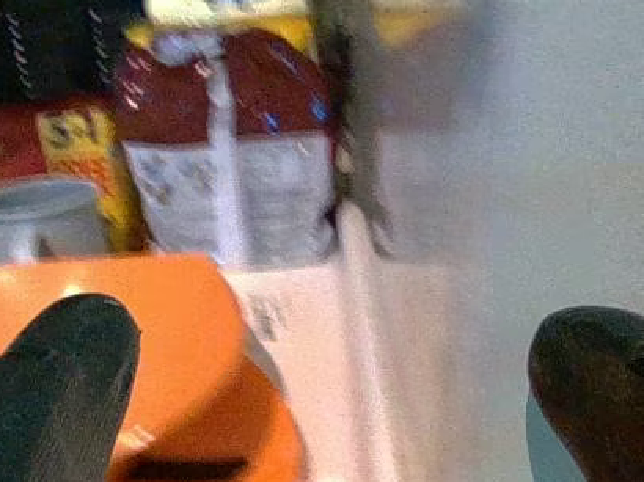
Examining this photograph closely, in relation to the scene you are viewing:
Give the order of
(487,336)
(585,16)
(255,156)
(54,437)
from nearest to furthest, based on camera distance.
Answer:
(54,437) < (585,16) < (487,336) < (255,156)

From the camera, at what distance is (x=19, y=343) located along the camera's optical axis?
77 mm

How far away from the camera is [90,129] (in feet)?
1.50

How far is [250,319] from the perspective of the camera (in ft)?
1.29

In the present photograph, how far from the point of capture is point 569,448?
0.312 ft

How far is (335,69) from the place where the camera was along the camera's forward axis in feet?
1.42

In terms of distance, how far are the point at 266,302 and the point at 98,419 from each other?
334 mm

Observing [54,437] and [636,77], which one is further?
[636,77]

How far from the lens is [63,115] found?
0.45 metres

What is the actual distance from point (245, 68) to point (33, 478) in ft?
1.30

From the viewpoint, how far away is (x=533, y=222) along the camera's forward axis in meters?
0.10

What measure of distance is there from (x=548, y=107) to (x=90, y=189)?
1.238 ft

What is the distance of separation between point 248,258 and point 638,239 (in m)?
0.38

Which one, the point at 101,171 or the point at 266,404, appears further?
the point at 101,171

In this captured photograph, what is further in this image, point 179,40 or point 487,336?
point 179,40

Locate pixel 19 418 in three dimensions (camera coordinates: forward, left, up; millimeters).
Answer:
(62, 31, -18)

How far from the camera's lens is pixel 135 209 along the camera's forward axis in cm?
48.1

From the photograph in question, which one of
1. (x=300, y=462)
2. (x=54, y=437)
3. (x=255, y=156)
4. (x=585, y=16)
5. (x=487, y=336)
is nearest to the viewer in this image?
(x=54, y=437)

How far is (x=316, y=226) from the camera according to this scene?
45.0 cm

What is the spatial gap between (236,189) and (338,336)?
140 mm

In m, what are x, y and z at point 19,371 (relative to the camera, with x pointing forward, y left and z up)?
(0.070, 0.034, -0.015)

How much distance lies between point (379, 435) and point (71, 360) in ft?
0.58

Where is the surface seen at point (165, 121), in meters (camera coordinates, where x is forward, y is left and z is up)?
(0.433, 0.107, 0.081)
